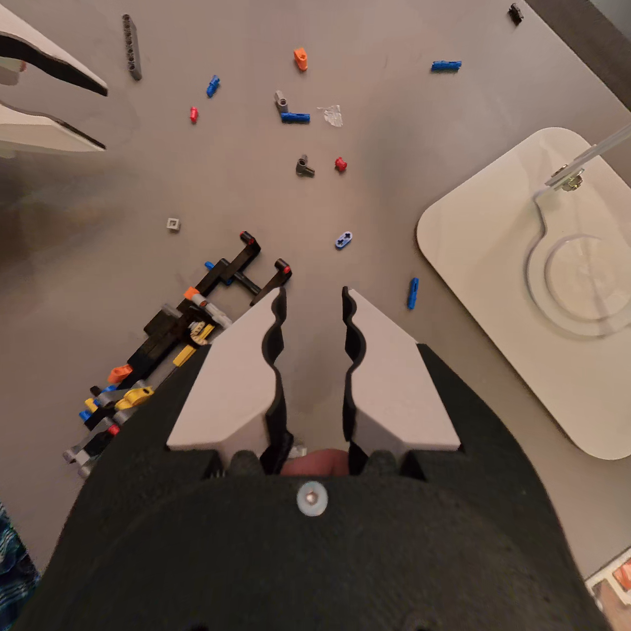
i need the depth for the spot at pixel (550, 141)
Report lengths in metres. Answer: 0.218 meters
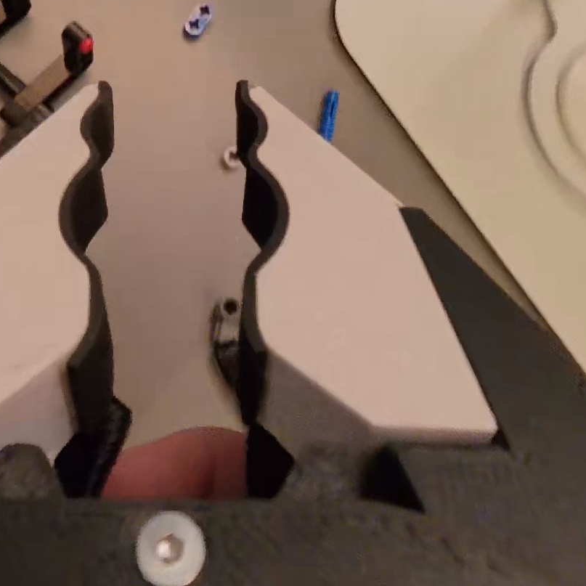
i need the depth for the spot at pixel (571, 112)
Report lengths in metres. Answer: 0.253 meters
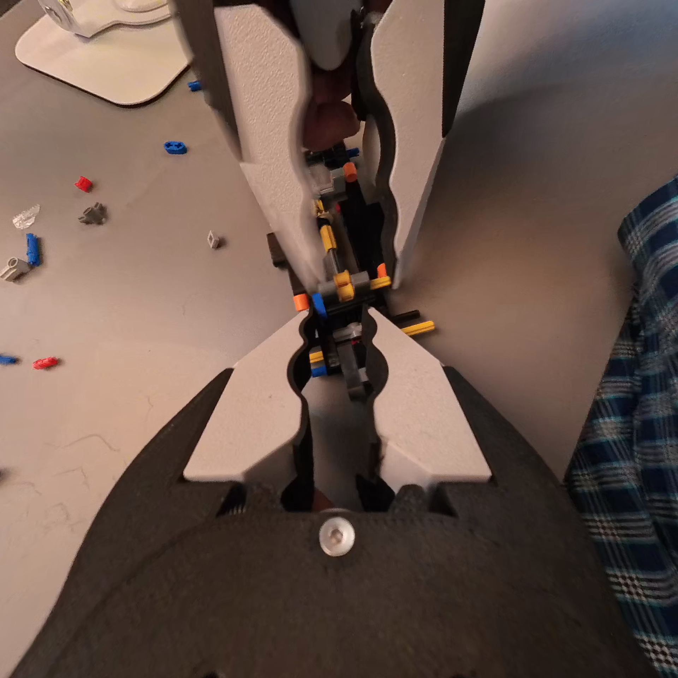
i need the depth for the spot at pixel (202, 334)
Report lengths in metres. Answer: 0.168 meters
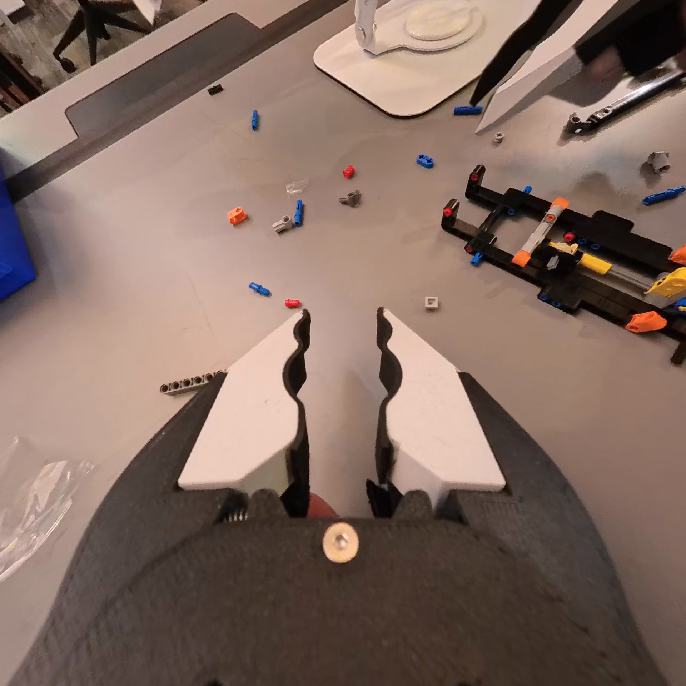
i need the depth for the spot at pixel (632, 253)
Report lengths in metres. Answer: 0.176 meters
